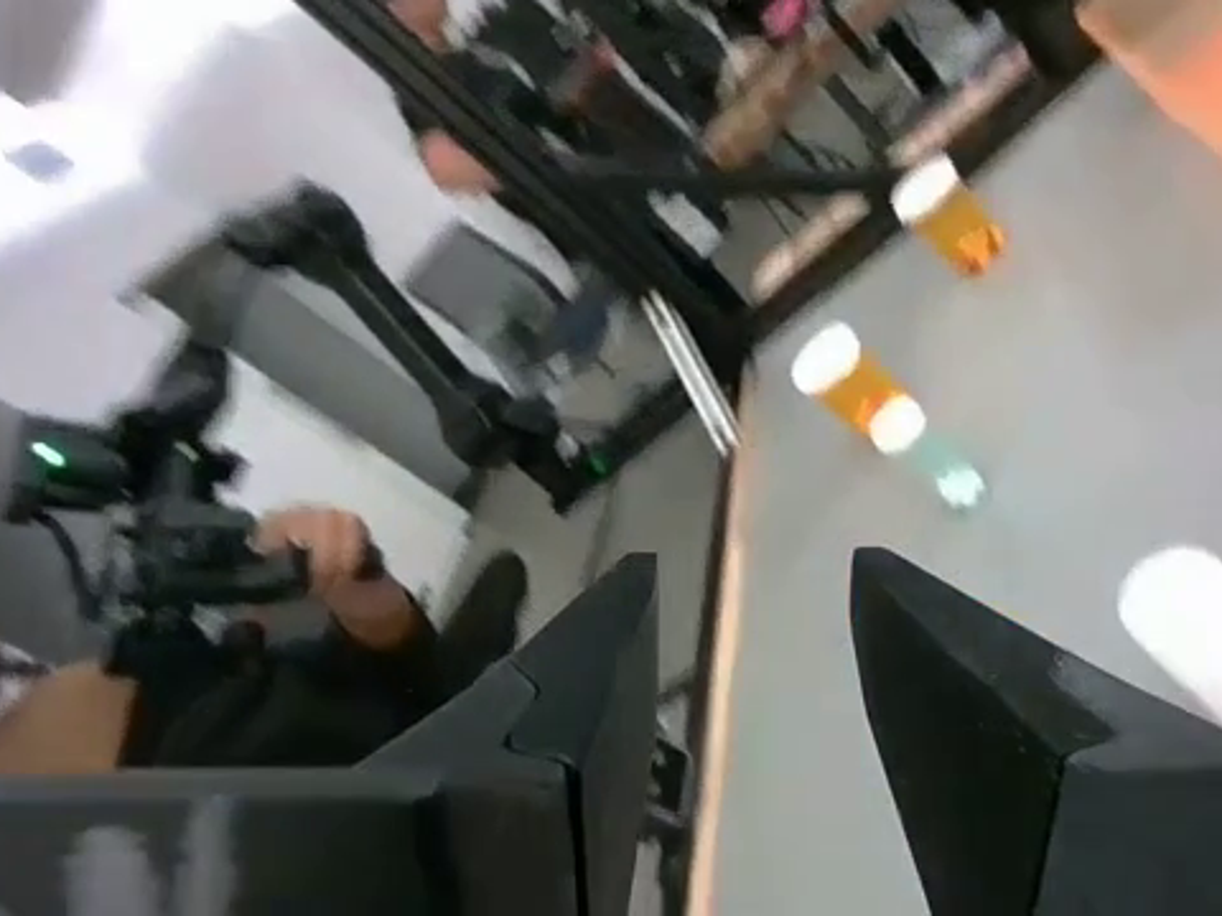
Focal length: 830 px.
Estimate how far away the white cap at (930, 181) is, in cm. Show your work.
True size ≈ 4.5 cm
Edges: (897, 213), (951, 163)
Apparent size = √((951 - 897)² + (213 - 163)²) = 74 px
Depth = focal length · true size / apparent size = 830 · 4.5 / 74 = 50.5 cm
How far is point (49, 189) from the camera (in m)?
3.516
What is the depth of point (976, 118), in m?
0.651
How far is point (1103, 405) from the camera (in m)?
0.384
